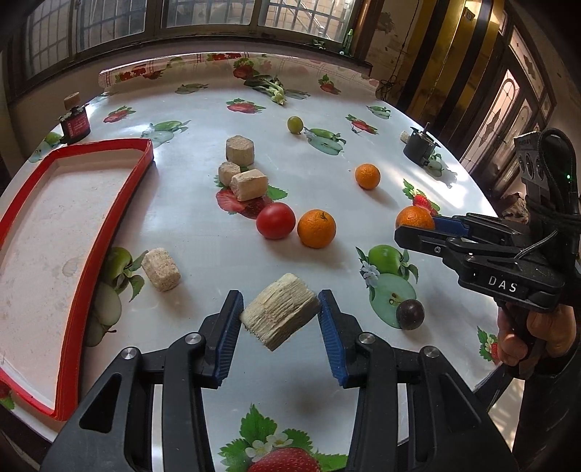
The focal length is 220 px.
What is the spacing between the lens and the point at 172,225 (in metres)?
0.191

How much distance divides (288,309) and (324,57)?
4.870 ft

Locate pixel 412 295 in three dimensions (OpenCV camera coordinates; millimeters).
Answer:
(135, 58, 192)

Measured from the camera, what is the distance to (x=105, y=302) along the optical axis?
13.4 centimetres

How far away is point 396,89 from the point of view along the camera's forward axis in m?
1.153

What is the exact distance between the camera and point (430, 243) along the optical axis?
13.3 centimetres

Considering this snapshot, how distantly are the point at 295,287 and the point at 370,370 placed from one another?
2.26 inches

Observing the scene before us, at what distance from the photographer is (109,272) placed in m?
0.149

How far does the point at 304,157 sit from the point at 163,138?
0.689 ft

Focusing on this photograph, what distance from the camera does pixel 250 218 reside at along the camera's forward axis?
0.213 meters

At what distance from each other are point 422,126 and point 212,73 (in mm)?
1286

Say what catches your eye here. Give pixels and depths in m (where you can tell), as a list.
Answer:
- dark jar (75, 123)
- red-rimmed tray (109, 222): 0.150 m

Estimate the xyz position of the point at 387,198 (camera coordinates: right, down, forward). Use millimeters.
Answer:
(149, -54, 279)

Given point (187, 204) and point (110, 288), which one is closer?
point (110, 288)

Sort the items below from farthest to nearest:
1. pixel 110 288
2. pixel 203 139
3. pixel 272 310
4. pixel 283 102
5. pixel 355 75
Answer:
1. pixel 355 75
2. pixel 283 102
3. pixel 203 139
4. pixel 110 288
5. pixel 272 310

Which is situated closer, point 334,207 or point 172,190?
point 172,190

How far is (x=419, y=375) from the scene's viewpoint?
0.200 ft

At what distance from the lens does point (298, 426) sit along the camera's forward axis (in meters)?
0.111
